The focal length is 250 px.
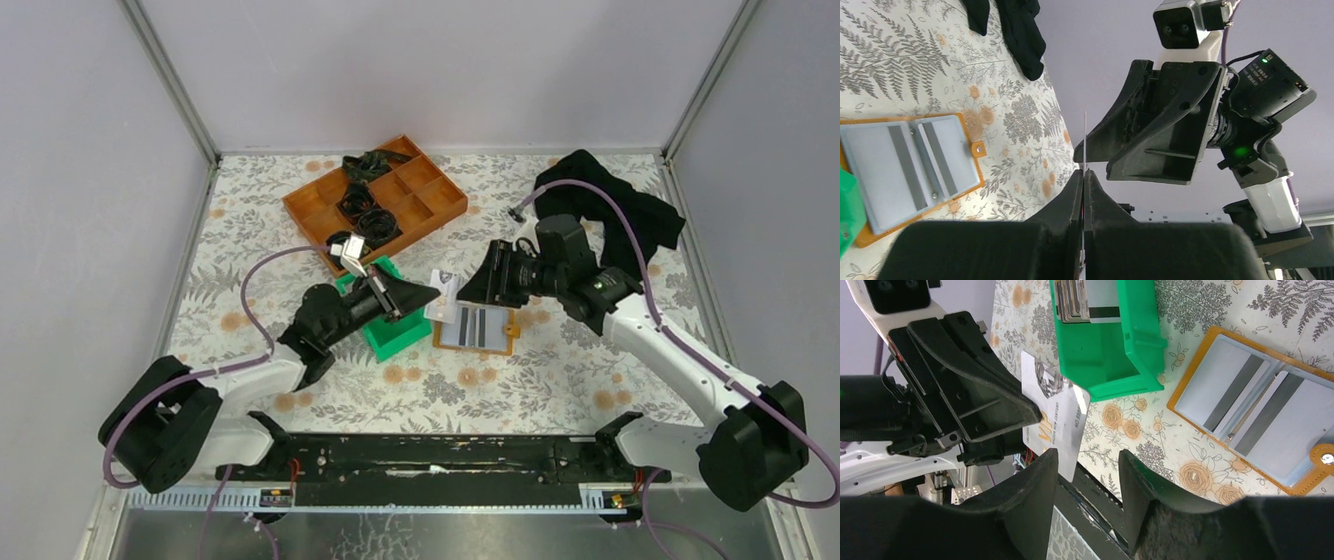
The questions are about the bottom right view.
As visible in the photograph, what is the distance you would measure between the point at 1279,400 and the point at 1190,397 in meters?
0.085

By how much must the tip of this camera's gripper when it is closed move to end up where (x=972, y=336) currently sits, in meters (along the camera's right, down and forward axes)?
(-0.094, -0.089, 0.054)

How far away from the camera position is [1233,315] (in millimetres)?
253

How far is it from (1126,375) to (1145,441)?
0.095 m

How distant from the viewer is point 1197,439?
295 mm

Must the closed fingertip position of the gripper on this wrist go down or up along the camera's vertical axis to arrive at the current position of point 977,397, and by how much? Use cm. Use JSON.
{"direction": "up", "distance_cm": 3.8}

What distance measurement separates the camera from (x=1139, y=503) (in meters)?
0.085

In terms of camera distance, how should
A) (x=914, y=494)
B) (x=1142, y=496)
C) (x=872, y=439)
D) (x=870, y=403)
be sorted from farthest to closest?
(x=914, y=494)
(x=872, y=439)
(x=870, y=403)
(x=1142, y=496)

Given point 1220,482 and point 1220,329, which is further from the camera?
point 1220,482

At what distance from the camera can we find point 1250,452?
24.6cm

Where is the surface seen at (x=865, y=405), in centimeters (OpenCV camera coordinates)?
(-20.3, -1.6, 22.6)

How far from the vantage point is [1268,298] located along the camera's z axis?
23.1 centimetres

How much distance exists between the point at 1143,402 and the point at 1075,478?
0.204 metres

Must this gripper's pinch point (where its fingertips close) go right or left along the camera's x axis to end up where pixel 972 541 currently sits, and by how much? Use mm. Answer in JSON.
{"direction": "left", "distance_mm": 22}

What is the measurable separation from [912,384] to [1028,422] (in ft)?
0.355

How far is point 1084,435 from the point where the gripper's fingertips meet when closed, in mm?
288

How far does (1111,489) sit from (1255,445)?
222 mm

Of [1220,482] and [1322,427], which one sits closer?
[1322,427]

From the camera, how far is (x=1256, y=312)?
0.239 metres

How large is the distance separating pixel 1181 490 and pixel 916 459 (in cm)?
45.5

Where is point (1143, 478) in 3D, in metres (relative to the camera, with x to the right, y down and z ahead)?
(0.021, 0.021, 0.097)

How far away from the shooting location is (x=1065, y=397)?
0.142 metres

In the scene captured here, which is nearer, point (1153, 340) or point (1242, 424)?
point (1242, 424)

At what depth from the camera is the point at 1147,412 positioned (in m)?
0.340

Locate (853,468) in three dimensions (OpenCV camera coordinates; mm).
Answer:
(-307, 60, 325)

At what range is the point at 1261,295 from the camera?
0.235 m

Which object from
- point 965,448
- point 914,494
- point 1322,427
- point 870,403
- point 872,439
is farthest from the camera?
point 914,494
